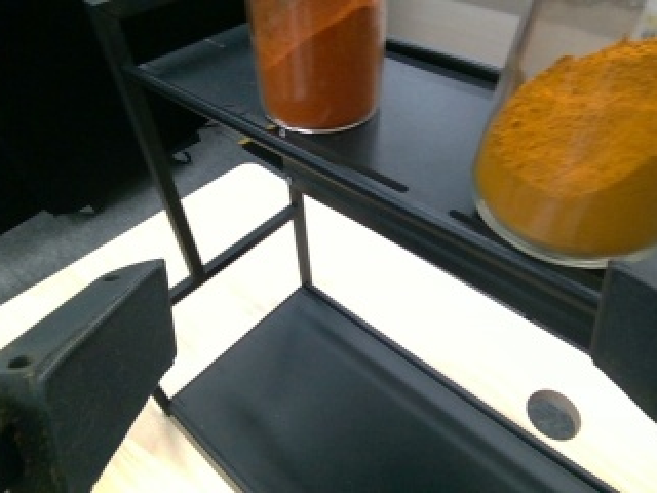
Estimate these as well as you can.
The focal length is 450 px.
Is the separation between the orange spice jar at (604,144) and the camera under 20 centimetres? Yes
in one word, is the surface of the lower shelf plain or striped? plain
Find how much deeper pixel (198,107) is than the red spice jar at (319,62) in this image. Pixel (198,107) is farther by 3.5 centimetres.
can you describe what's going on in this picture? a black metal rack stands on a pale wooden table, with two clear containers of orange and yellowish powder on its upper shelf and nothing on the lower one. dark gripper fingers poke in from the left and right sides. behind the table there's a grey floor and something dark.
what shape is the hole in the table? round
